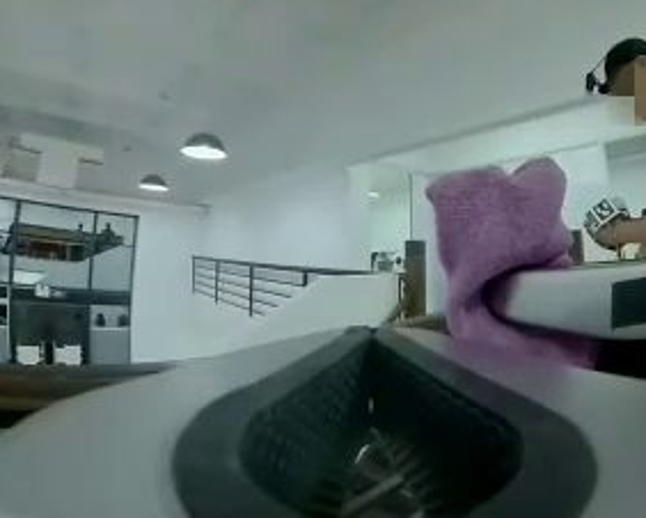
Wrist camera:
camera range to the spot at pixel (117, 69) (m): 3.78
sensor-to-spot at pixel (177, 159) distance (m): 6.68
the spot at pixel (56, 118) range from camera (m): 5.01
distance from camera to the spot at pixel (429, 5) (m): 2.47
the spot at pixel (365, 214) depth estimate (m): 4.06
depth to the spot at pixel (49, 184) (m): 4.67
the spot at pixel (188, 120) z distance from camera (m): 5.21
